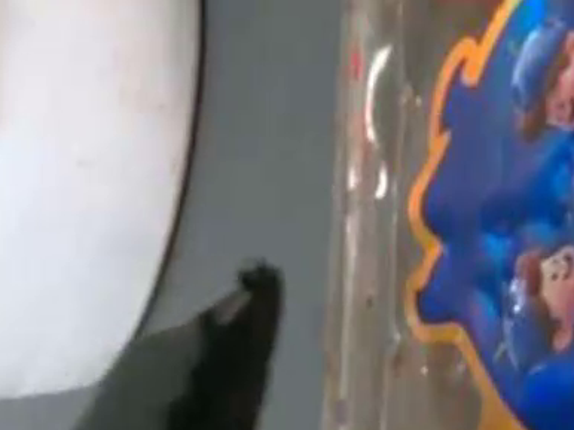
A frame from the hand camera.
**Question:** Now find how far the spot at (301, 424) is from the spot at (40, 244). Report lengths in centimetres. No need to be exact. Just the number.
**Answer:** 11

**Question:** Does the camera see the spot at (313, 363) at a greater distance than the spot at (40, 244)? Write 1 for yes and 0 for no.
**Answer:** 0

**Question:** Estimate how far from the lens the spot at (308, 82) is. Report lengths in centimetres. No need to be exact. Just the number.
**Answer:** 24

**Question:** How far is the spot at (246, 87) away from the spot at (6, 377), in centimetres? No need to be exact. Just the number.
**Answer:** 13

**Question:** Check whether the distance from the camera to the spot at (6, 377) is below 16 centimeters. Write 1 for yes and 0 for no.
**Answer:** 0

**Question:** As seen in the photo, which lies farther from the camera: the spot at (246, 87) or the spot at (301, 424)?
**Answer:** spot at (246, 87)

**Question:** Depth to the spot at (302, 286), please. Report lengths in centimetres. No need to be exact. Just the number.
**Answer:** 23

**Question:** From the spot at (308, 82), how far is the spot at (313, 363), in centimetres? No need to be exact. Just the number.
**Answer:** 7

